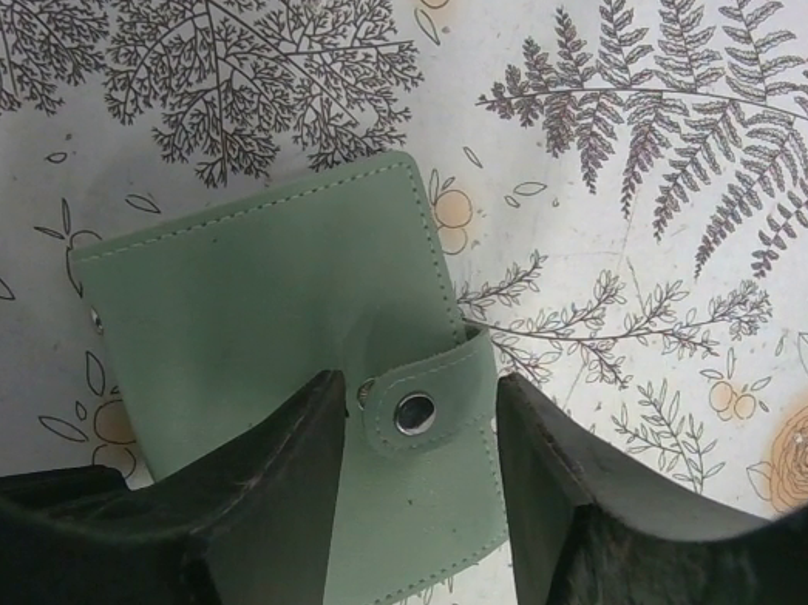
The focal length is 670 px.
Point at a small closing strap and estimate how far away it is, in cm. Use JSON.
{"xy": [451, 377], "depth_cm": 15.5}
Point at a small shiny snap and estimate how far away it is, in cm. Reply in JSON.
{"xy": [414, 411], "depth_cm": 15.3}
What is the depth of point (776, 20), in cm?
19.1
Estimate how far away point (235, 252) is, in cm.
13.9
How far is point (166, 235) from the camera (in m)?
0.134
